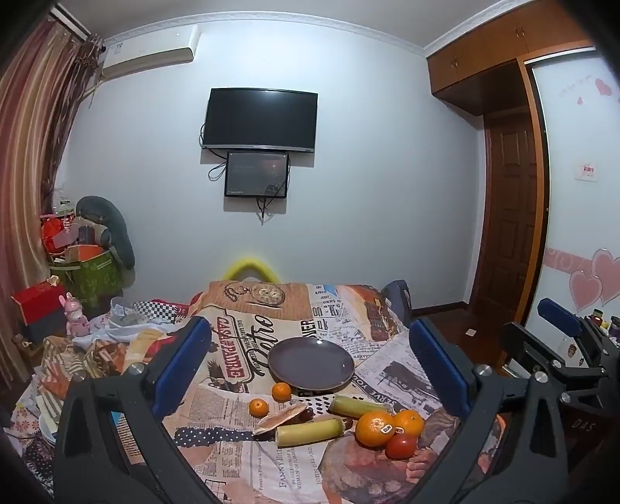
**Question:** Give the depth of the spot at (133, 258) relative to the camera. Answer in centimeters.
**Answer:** 130.7

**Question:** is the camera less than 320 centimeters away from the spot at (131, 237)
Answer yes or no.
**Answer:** Yes

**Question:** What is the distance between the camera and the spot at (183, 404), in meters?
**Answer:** 0.319

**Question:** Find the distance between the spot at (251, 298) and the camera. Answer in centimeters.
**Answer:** 77.2

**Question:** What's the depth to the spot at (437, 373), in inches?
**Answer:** 3.2

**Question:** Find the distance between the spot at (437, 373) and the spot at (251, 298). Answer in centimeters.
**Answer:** 74.4

